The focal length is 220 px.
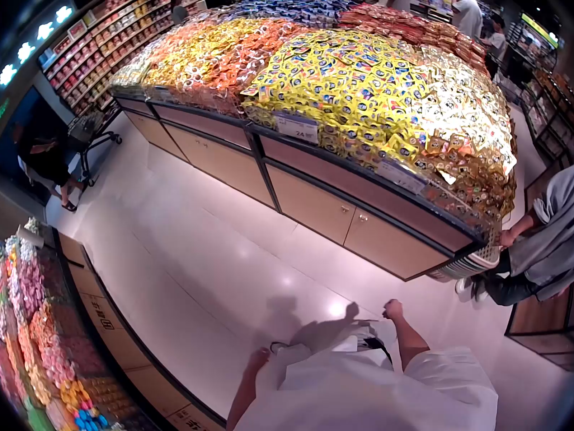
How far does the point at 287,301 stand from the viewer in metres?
1.23

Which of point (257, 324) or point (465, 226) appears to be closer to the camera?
point (465, 226)

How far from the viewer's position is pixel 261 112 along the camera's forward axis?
745 mm

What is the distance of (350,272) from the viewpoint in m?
1.34

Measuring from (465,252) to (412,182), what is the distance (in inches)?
17.03

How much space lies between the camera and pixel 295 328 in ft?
4.03

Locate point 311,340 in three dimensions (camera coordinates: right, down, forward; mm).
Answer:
(131, 688, 1073)

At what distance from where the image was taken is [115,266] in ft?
4.87

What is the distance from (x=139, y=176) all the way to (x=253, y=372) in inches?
84.49

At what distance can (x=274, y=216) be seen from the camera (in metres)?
1.53

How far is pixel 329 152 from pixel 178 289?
1384 millimetres

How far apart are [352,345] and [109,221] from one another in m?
2.29

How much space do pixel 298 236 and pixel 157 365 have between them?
1.43 m

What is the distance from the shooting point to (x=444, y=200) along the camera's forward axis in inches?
21.50

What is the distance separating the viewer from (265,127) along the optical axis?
78.8cm

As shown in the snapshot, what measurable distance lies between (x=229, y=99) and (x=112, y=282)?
1831 millimetres

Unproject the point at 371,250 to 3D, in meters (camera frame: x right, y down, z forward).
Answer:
(0.484, 0.202, 1.196)

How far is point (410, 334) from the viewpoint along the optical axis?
0.40m

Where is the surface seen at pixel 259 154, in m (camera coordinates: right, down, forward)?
(-0.123, -0.274, 0.962)
